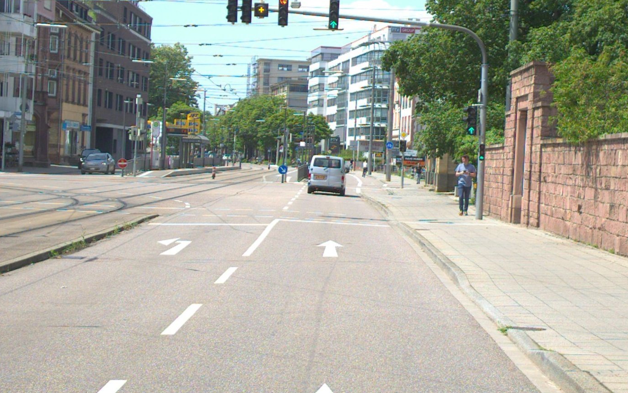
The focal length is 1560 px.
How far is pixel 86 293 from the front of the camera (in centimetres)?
1800

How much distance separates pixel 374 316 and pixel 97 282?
526 centimetres

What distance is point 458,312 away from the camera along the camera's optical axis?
16033mm

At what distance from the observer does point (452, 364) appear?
38.8 feet

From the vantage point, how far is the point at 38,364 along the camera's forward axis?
11696 millimetres

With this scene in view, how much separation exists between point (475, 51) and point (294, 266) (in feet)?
98.6

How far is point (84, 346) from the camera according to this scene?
12853 mm

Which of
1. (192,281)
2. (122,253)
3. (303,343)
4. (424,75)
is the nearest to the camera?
(303,343)

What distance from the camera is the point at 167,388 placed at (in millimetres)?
10674

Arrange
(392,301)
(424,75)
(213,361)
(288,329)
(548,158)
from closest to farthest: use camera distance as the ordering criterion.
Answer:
(213,361) < (288,329) < (392,301) < (548,158) < (424,75)

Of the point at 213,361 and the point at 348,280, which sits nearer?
the point at 213,361

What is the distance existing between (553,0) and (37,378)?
4219 centimetres

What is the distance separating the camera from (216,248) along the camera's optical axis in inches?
1075

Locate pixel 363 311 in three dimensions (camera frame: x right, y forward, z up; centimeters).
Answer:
(51, 1595, -117)

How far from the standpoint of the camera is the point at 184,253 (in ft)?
85.1

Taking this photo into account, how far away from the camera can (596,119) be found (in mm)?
27280

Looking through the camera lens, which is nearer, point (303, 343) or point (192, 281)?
point (303, 343)

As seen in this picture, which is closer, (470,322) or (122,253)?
(470,322)

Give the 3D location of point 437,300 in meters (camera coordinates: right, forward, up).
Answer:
(1.38, 17.45, -1.15)

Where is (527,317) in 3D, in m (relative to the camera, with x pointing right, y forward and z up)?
(2.10, 15.28, -1.18)

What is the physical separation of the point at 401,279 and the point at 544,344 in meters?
7.46

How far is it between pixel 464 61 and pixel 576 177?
23538 mm

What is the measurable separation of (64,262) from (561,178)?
45.2 ft
